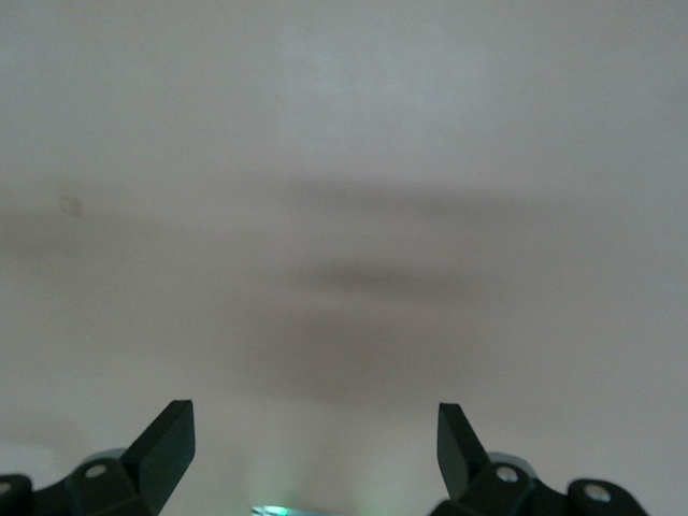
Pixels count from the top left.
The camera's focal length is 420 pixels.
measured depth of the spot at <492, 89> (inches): 18.2
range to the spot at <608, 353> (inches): 21.4
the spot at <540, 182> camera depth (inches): 19.2
